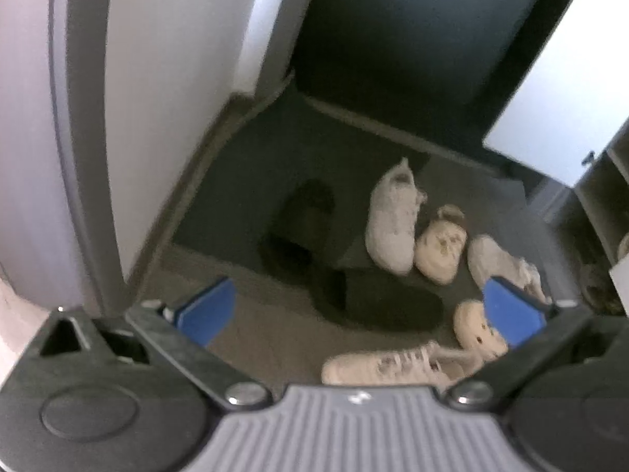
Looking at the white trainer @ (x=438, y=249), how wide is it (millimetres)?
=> 106 mm
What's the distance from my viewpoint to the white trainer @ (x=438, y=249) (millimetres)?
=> 844 mm
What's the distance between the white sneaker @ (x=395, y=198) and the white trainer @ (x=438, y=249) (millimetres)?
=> 151 mm
